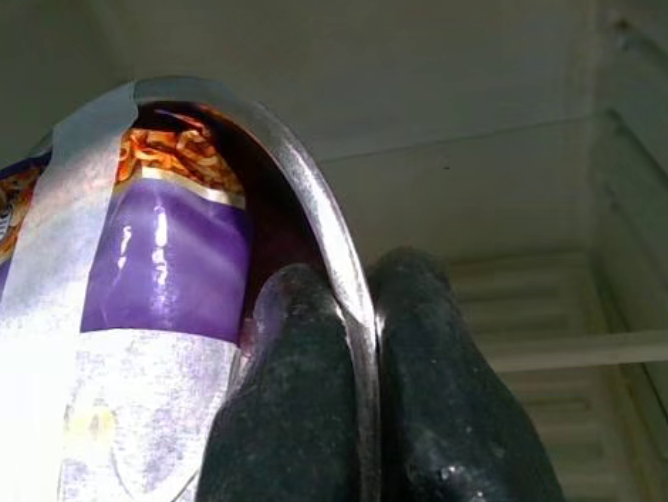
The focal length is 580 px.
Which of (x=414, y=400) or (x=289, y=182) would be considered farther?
(x=289, y=182)

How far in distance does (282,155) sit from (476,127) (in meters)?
0.344

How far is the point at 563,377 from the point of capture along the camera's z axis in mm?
415

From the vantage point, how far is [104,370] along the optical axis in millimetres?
108

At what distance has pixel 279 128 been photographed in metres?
0.116

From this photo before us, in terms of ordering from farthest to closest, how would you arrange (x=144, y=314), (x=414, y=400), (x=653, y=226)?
1. (x=653, y=226)
2. (x=144, y=314)
3. (x=414, y=400)

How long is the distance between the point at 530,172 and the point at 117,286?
39.4 centimetres

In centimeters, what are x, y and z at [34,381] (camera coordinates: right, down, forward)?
(-6.1, 2.7, 11.4)

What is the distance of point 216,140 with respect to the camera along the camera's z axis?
13.0 centimetres

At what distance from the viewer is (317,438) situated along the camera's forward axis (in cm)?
5.9

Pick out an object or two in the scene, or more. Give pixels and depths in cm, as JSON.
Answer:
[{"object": "purple snack packet", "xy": [148, 275], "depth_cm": 11.1}]

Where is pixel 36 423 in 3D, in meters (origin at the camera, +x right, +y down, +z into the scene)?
(-0.059, 0.034, 0.111)

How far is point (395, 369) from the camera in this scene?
0.070 metres

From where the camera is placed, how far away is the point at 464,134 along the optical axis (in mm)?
432

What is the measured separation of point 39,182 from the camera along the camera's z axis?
5.64 inches

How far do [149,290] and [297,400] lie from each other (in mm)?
59

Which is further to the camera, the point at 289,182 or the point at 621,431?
the point at 621,431

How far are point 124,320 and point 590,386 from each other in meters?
0.379
